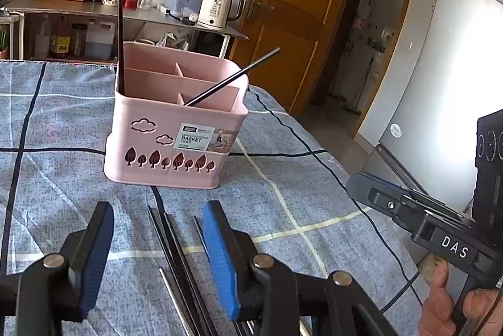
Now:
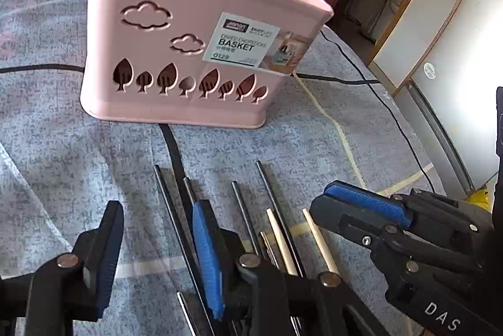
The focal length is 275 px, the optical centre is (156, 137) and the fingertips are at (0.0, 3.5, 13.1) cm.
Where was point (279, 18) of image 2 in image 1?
[213, 122]
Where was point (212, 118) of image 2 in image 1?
[182, 182]
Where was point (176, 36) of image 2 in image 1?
[158, 136]
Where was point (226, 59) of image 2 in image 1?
[186, 147]
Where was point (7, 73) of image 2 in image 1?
[57, 151]
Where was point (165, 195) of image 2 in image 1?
[153, 221]
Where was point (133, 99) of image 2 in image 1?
[136, 171]
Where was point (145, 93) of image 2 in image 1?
[142, 167]
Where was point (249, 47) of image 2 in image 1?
[198, 139]
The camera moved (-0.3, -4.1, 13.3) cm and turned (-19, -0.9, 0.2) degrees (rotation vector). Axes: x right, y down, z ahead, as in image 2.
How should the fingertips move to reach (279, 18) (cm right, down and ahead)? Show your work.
In image 1: (213, 122)
Lens distortion: too large to triangulate
Estimated depth ≈ 13.0 cm
Right of the camera ≈ 6.8 cm
Down from the camera ≈ -6.6 cm
Offset = (right, down, depth) − fingertips = (6.8, -6.6, 13.0) − (0.0, 3.5, 13.1) = (6.8, -10.1, -0.1) cm
Would the fingertips close on that exact spot? no
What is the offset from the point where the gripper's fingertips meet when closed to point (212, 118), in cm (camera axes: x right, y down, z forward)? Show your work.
In image 1: (182, 182)
Lens distortion: too large to triangulate
Estimated depth ≈ 19.6 cm
Right of the camera = (x − centre x) × depth / focal length = (212 − 156) × 19.6 / 275 = 4.0 cm
Down from the camera = (y − centre y) × depth / focal length = (118 − 137) × 19.6 / 275 = -1.4 cm
Offset = (right, down, depth) − fingertips = (4.0, -1.4, 19.6) − (0.0, 3.5, 13.1) = (4.0, -4.9, 6.5) cm
Would the fingertips close on that exact spot? no
